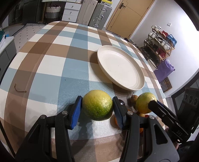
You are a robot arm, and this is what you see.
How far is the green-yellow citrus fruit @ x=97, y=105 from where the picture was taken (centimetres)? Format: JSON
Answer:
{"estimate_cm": 8.8}
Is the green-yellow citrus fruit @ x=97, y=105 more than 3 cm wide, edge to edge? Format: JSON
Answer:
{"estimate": true}
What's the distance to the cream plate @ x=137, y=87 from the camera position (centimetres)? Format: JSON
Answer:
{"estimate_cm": 26.0}
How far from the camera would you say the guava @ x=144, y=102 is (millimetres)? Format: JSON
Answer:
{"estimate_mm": 126}
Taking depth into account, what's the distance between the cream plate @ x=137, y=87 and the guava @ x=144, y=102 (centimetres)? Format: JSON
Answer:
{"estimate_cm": 14.6}
